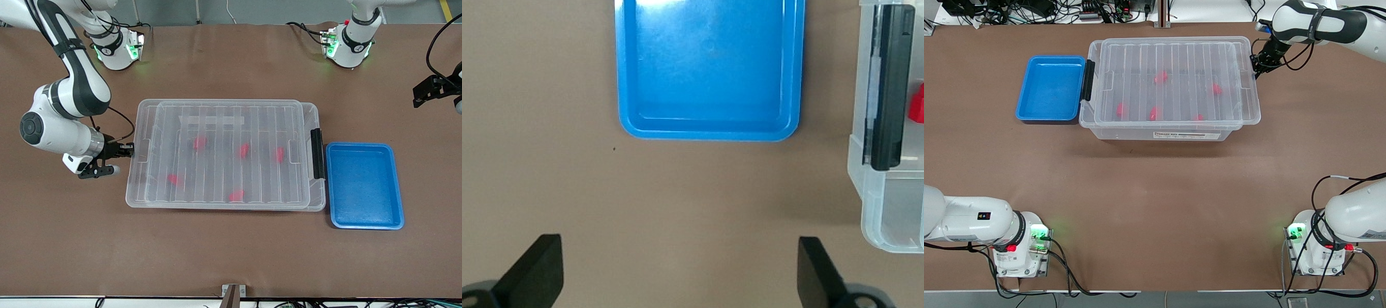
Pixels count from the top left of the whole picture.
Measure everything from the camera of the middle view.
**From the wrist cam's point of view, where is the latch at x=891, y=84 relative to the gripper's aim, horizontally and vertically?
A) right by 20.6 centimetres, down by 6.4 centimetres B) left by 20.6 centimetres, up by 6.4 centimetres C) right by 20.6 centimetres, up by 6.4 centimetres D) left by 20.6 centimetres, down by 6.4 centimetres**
C)

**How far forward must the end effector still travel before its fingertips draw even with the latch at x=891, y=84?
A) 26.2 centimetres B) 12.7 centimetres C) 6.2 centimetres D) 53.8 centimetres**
A)

